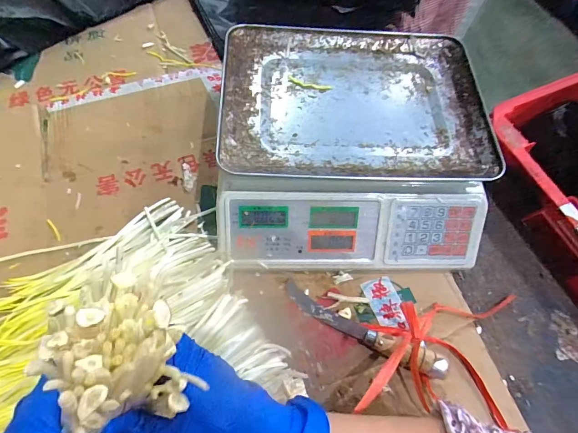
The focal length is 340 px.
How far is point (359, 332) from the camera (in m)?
0.39
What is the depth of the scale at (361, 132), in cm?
45.4
